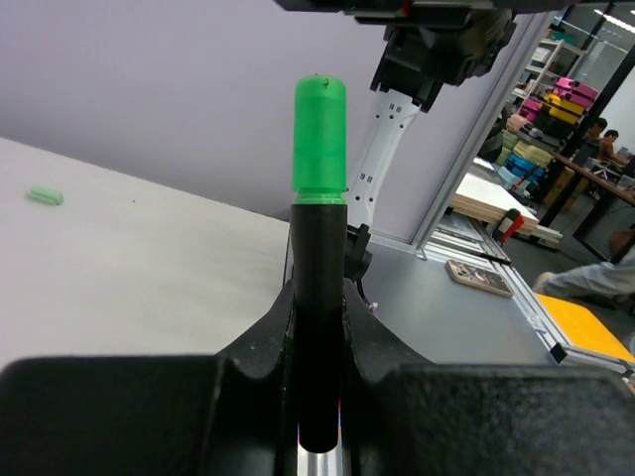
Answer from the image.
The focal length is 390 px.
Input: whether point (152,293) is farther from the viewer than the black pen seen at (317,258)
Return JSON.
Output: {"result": true}
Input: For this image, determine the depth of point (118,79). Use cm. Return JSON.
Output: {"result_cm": 70.4}
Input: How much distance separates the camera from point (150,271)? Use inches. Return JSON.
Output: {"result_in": 21.1}
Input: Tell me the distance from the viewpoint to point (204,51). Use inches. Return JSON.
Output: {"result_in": 27.0}
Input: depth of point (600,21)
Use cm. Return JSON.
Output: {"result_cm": 442.6}
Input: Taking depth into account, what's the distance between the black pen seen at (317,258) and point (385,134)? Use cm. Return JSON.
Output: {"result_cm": 42.4}
